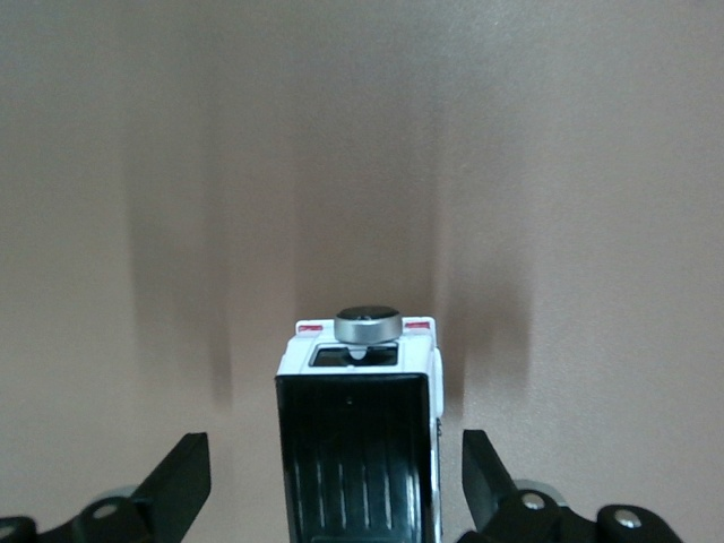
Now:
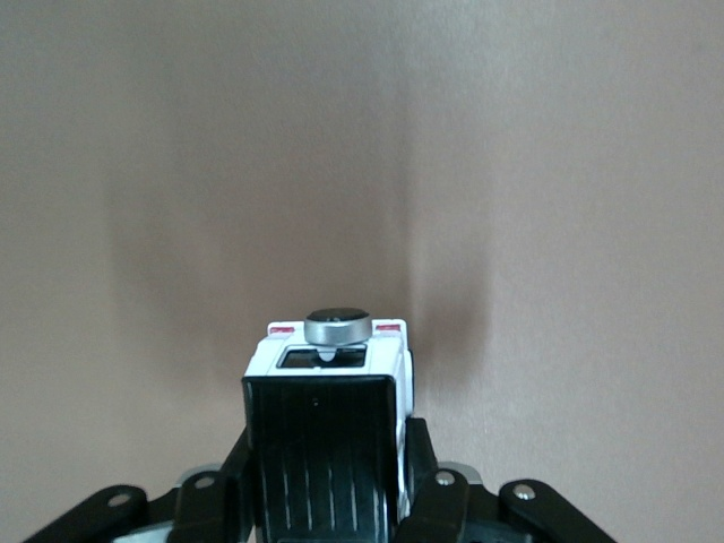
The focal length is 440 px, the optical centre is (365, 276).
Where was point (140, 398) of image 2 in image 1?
[126, 346]
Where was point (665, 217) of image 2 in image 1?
[655, 178]
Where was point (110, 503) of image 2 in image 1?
on the gripper
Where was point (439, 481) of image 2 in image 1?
on the gripper
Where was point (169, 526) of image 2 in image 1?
on the gripper
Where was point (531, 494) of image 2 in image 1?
on the gripper
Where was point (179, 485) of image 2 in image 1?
on the gripper
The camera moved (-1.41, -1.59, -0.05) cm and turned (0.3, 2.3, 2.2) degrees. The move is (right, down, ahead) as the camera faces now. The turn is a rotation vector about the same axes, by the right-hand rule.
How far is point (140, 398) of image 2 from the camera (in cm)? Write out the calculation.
Match in image 1: (126, 346)
Lens distortion: small
With the camera's turn undone = (126, 346) rotated by (-0.3, -2.3, -2.2) degrees = (105, 360)
Shift in y = 360 - 398 = -38 px
Pixels from centre = 360 - 276 = 84 px
Depth = (focal length * move down - pixels from centre * move ahead) / shift = (440 * (-1.59) - 84 * (-0.05)) / (-38) = (-699.6 - (-4.2)) / (-38) = -695.4 / (-38) = 18.3 cm
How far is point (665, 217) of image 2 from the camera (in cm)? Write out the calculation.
Match in image 1: (655, 178)
Lens distortion: small
With the camera's turn undone = (655, 178) rotated by (-0.3, -2.3, -2.2) degrees = (626, 172)
Shift in y = 172 - 217 = -45 px
Pixels from centre = 172 - 276 = -104 px
Depth = (focal length * move down - pixels from centre * move ahead) / shift = (440 * (-1.59) - (-104) * (-0.05)) / (-45) = (-699.6 - 5.2) / (-45) = -704.8 / (-45) = 15.7 cm
